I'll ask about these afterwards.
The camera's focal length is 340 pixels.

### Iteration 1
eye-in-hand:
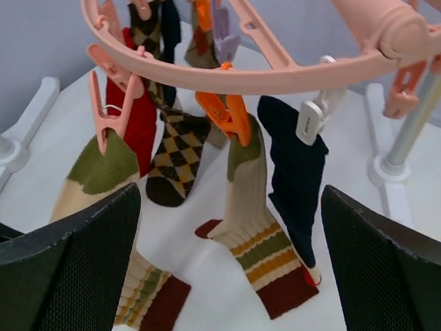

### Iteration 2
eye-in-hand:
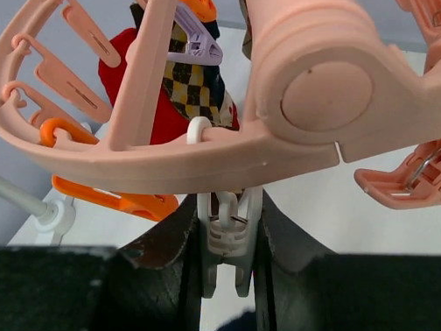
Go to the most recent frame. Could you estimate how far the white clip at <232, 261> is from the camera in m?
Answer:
0.112 m.
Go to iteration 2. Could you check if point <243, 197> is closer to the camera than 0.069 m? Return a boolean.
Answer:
False
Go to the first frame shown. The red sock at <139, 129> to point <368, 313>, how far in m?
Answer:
0.398 m.
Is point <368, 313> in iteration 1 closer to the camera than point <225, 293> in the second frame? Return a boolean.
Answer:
True
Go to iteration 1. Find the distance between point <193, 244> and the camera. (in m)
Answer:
0.490 m.
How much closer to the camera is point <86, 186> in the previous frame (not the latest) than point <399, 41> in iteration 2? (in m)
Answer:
0.267 m.
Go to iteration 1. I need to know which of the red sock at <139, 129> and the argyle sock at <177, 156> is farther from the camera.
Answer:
The argyle sock.
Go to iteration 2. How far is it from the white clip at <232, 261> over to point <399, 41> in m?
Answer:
0.535 m.
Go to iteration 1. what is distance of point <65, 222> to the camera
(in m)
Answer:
0.102 m.
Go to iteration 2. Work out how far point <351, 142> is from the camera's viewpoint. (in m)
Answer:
0.064 m.
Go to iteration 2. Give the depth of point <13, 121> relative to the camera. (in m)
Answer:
0.137 m.
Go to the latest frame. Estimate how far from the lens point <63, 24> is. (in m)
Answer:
0.572 m.
